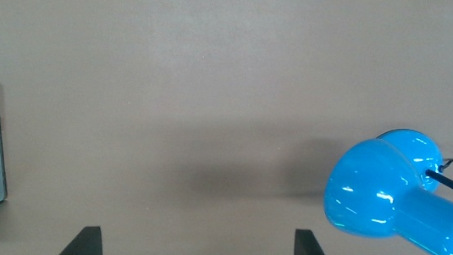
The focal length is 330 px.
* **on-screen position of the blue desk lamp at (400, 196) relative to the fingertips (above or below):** above
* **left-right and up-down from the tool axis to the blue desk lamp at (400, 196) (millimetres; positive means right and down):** [187, 38]
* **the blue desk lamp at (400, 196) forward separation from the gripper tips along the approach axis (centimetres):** 15.2
